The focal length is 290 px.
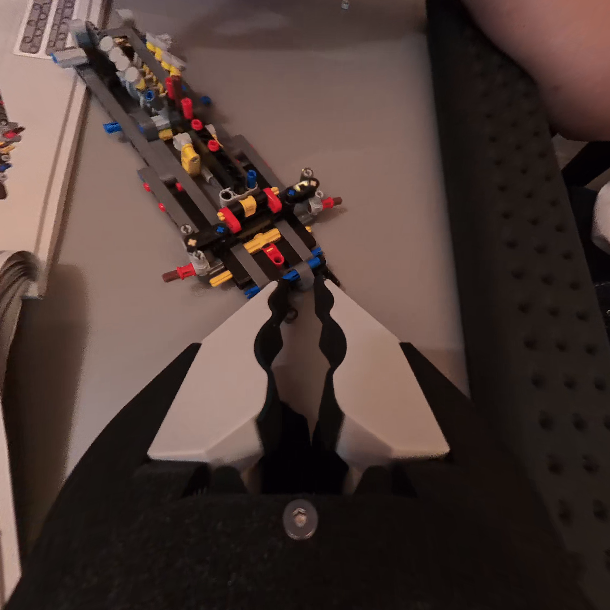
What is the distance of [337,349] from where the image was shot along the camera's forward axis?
9.9cm

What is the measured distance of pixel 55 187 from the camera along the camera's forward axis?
0.170 metres

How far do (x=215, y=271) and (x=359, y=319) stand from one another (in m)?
0.091

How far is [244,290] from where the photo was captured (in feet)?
0.557

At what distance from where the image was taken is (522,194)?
0.692 feet

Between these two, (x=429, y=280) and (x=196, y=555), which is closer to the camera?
(x=196, y=555)

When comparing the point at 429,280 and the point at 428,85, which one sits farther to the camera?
the point at 428,85

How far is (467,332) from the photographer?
180mm

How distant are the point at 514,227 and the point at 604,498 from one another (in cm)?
16.1

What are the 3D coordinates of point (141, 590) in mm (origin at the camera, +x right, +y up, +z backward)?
(-24, -41, -40)

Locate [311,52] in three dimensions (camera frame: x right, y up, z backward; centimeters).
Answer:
(0.6, 20.8, -25.0)

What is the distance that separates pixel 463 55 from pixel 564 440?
0.972ft

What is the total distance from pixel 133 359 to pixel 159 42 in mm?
189

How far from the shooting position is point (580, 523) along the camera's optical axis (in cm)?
14.0

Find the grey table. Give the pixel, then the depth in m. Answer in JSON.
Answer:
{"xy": [352, 127], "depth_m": 0.231}

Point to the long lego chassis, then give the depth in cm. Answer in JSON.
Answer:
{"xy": [198, 172], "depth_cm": 18.1}

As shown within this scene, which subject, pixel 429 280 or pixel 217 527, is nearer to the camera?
pixel 217 527

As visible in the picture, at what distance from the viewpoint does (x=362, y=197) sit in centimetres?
21.1

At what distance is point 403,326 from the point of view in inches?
7.23
